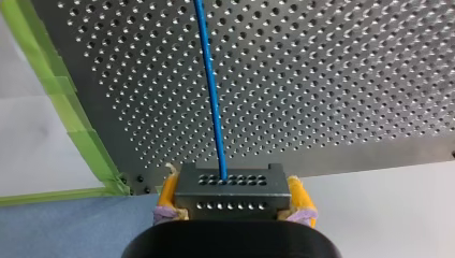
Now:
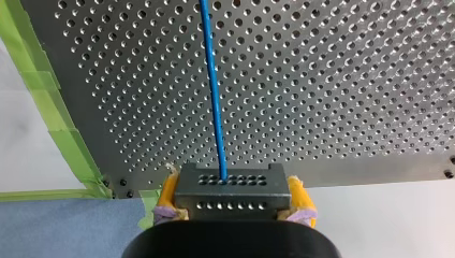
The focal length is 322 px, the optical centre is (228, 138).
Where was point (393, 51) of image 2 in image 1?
[390, 36]
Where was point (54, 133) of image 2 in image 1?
[72, 135]
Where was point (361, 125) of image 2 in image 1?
[365, 110]
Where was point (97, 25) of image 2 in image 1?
[107, 29]
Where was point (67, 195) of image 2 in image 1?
[87, 194]
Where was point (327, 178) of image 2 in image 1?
[336, 166]
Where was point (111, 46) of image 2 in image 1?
[121, 49]
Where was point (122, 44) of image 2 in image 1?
[132, 46]
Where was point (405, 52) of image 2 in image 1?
[402, 36]
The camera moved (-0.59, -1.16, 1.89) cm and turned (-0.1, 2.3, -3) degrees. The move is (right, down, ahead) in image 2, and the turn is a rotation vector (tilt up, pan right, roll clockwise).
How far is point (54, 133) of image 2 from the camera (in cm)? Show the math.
In image 1: (72, 135)
Lens distortion: small
Corrected for the turn = (72, 135) rotated by (0.1, -2.3, 3) degrees = (56, 126)
Parallax in y = 126 - 133 = -7 px, too small to triangulate
Depth: about 45.6 cm
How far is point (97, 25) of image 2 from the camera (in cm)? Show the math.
In image 1: (107, 29)
Lens distortion: small
Corrected for the turn = (107, 29) rotated by (0.1, -2.3, 3) degrees = (98, 20)
Parallax in y = 20 - 25 = -5 px, too small to triangulate
Depth: about 35.1 cm
